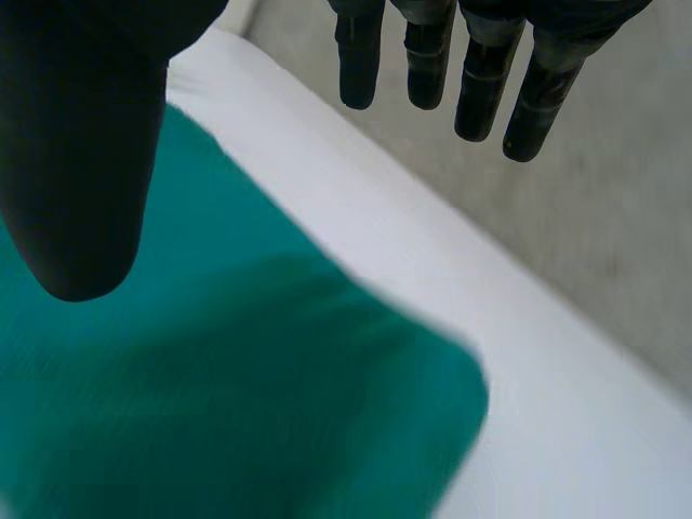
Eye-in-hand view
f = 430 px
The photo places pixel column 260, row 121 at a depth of 51.8 centimeters.
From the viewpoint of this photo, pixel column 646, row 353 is 51.6 centimeters away.
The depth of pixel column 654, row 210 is 49.7 centimeters.
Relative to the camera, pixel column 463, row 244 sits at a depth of 55.0 centimeters.
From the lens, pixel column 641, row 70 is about 48.9 centimeters away.
